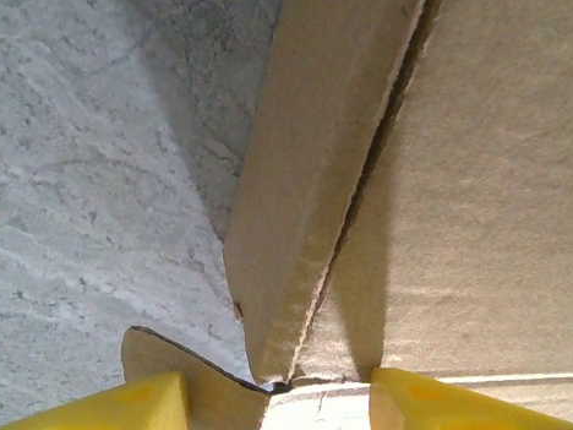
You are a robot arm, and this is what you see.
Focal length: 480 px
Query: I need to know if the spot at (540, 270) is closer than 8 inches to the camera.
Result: Yep.
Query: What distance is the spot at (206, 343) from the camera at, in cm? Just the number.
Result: 13.2
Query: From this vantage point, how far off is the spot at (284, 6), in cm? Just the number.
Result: 8.9
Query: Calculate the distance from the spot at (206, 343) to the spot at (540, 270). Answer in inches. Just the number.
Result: 3.3
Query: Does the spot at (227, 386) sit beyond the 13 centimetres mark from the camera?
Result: Nope.
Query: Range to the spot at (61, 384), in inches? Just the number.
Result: 4.9
